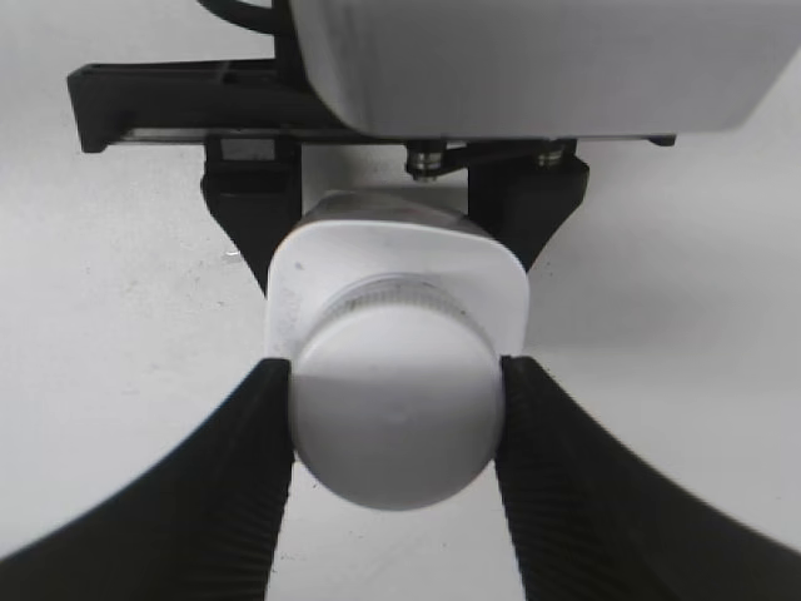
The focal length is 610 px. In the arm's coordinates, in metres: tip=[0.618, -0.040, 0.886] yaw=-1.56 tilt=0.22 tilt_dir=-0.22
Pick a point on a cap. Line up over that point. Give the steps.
Cap: at (397, 420)
Spot straight below the gripper: (398, 406)
Gap right in the image: about -0.002 m
Gap up in the image: about 0.004 m
Image right, in the arm's axes = (cos(yaw), sin(yaw)) = (cos(-1.56), sin(-1.56)) = (0.011, -1.000)
Image up, in the arm's axes = (-sin(yaw), cos(yaw)) = (1.000, 0.011)
Move = gap right * image right + gap up * image up = -0.002 * (0.011, -1.000) + 0.004 * (1.000, 0.011) = (0.004, 0.002) m
Target = tip + move = (0.618, -0.040) + (0.004, 0.002) = (0.622, -0.038) m
Length of the move = sqrt(0.004^2 + 0.002^2) = 0.004 m
Lined up already (within 0.02 m)? 0.004 < 0.02, so yes
